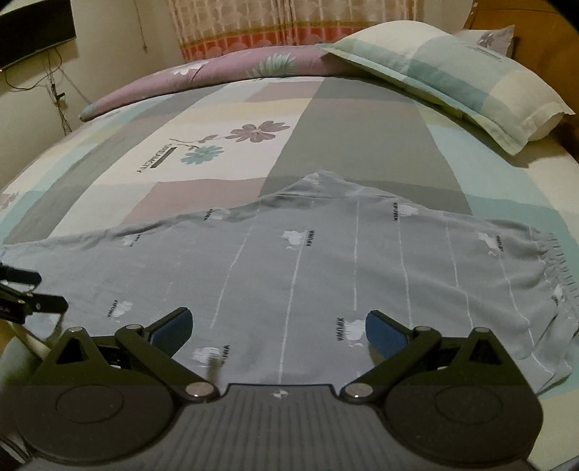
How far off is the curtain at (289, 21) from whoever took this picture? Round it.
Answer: Its depth is about 173 centimetres.
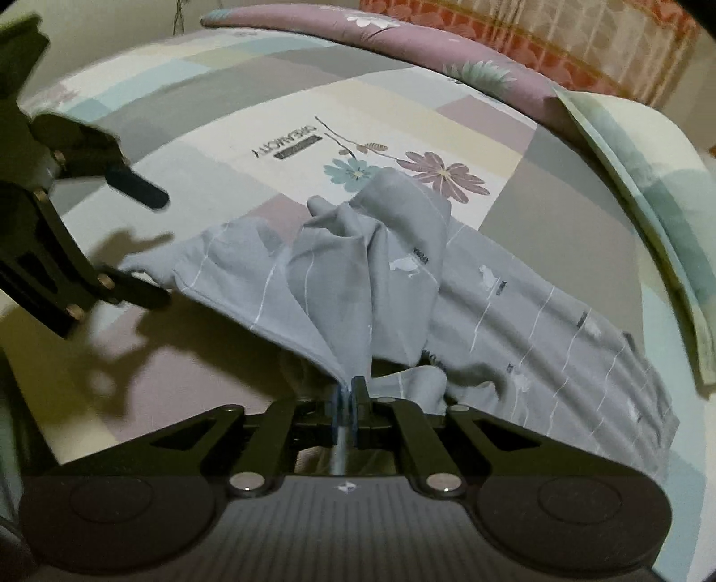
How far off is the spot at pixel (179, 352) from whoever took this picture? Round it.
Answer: Its depth is about 18 centimetres.
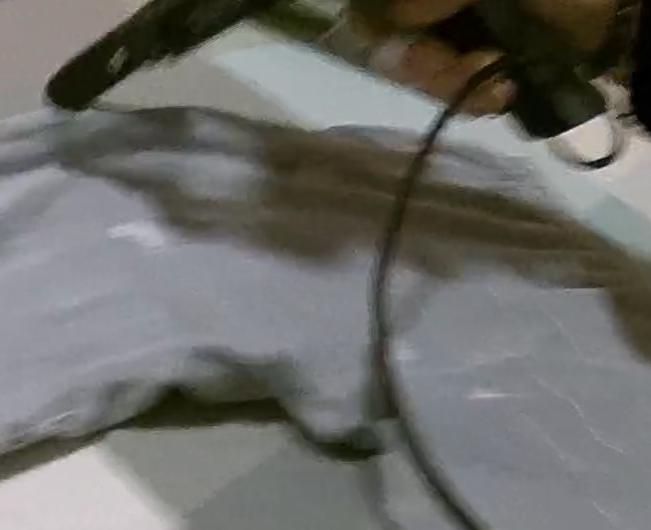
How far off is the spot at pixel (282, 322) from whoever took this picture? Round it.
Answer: Its depth is about 28 centimetres.
